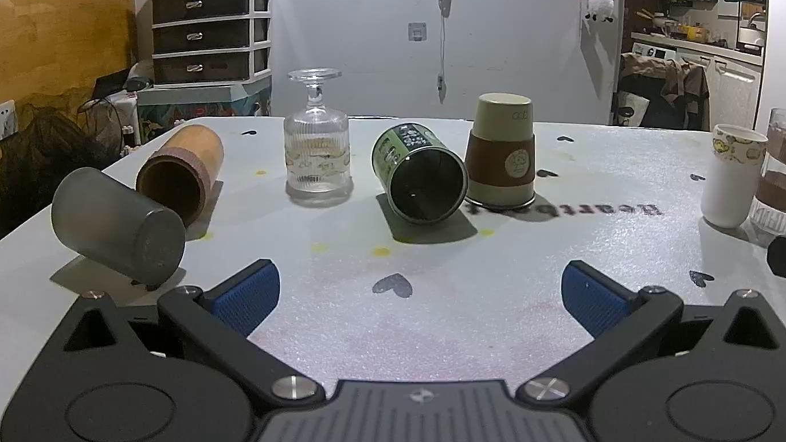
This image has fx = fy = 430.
nearer of the beige paper cup at (501, 159) and the grey frosted cup at (117, 224) ... the grey frosted cup
the green tin cup at (418, 173)_width ... 6.9 cm
farther one between the white table at (421, 319) and the brown bamboo cup at (180, 163) ... the brown bamboo cup
